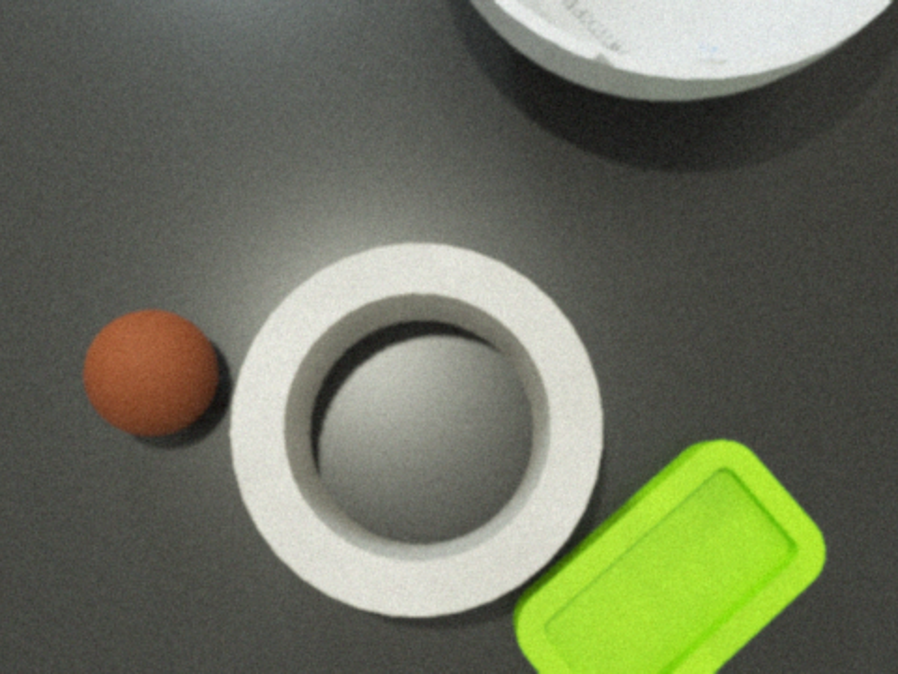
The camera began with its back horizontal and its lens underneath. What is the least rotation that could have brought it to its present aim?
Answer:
About 8°
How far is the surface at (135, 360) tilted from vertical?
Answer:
About 83°
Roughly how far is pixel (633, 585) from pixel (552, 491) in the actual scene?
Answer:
About 0.059 meters
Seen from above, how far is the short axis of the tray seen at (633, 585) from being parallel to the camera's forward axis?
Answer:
About 40°
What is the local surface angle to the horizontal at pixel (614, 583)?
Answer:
About 0°
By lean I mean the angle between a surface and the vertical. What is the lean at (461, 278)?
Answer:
About 90°
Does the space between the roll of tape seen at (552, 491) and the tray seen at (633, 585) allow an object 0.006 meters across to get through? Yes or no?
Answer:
Yes
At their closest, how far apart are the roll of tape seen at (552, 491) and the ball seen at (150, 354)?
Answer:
About 0.014 meters
